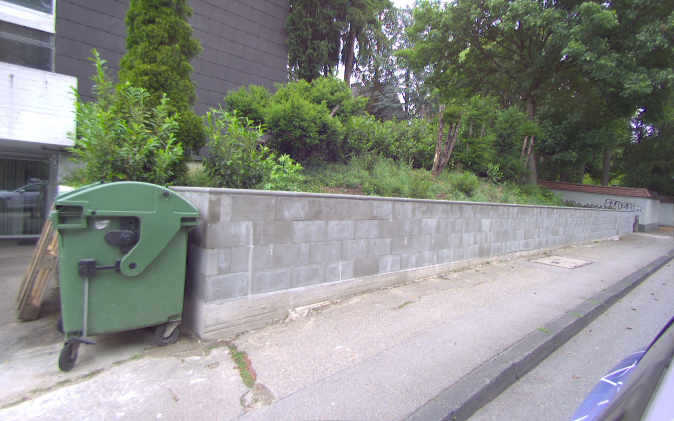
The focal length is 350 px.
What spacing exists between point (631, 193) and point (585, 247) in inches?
498

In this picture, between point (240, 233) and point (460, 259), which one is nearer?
point (240, 233)

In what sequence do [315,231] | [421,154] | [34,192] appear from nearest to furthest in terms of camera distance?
[315,231] < [34,192] < [421,154]

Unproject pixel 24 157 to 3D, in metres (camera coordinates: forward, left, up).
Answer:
(8.59, 7.61, 1.16)

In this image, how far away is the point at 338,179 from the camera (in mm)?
7004

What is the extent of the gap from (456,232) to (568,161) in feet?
51.4

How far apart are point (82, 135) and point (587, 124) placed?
63.4 ft

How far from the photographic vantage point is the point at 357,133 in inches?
382

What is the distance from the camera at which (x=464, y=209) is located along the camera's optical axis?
6396 millimetres

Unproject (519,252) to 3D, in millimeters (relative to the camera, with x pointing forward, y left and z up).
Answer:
(8114, -4357, -1027)

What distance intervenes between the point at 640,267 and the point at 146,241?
379 inches

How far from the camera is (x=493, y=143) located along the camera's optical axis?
13793mm

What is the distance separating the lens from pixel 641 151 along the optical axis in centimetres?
2206

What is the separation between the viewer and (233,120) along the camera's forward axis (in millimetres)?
5343

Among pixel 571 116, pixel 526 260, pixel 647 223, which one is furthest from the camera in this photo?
pixel 647 223

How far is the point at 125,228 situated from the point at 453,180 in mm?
8609

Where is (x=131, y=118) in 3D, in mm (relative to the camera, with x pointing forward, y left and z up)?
(4398, 2543, 1065)

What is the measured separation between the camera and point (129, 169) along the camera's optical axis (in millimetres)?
4148

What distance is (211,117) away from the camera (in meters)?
4.96

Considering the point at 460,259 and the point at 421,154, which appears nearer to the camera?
the point at 460,259

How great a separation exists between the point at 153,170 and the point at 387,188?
4.15 meters

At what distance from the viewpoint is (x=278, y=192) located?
12.4ft

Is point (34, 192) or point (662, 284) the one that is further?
point (34, 192)
